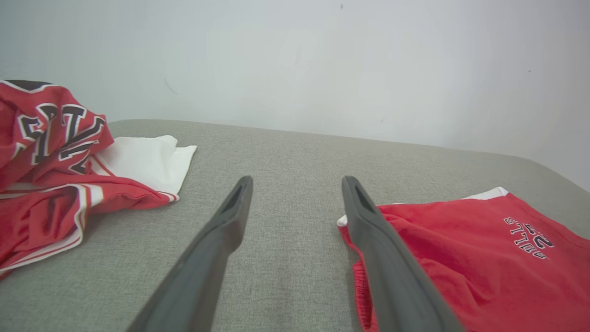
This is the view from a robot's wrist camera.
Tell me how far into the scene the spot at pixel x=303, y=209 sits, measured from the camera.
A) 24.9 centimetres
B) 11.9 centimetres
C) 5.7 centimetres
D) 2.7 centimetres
A
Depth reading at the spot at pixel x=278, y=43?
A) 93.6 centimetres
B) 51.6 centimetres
B
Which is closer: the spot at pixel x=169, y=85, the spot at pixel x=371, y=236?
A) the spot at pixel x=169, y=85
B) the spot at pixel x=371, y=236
B
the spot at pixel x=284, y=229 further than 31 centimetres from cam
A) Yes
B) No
B
